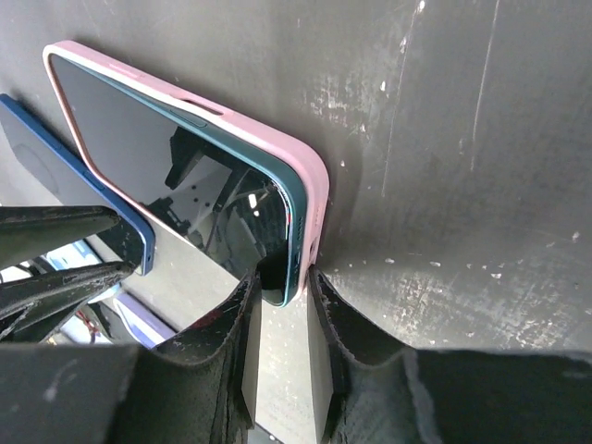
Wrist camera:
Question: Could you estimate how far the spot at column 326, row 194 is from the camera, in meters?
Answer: Roughly 0.122 meters from the viewpoint.

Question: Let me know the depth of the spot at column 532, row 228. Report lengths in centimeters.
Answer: It's roughly 9.1 centimeters from the lens.

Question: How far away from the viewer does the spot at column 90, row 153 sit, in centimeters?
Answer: Close to 20.1 centimeters.

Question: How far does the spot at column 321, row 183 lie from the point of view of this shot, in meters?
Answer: Estimated at 0.116 meters.

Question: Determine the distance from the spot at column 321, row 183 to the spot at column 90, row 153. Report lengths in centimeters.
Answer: Roughly 15.2 centimeters.

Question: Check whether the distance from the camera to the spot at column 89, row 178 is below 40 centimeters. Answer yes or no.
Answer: yes

